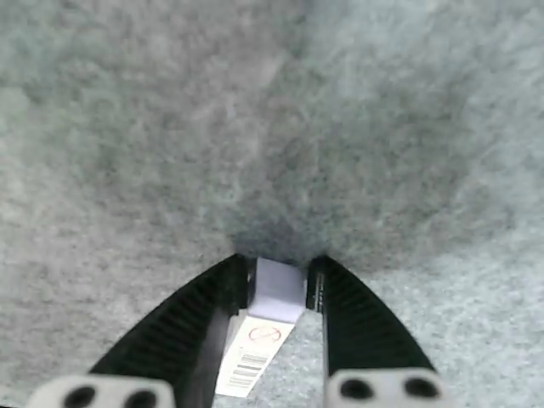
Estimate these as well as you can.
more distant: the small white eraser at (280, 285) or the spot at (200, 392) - The small white eraser at (280, 285)
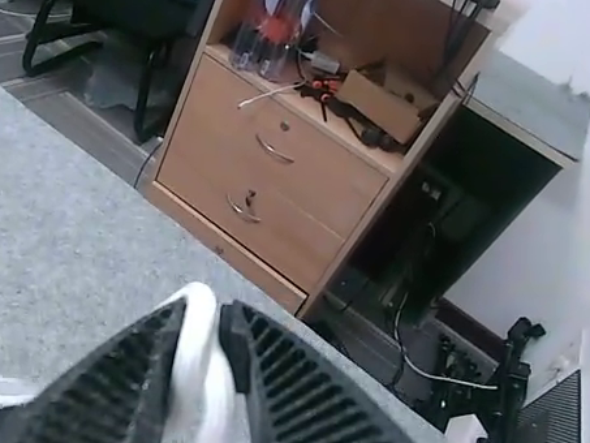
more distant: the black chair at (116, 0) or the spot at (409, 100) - The black chair at (116, 0)
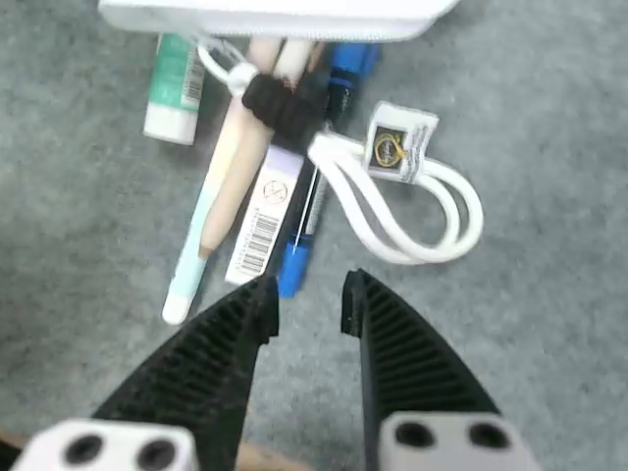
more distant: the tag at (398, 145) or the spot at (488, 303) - The spot at (488, 303)
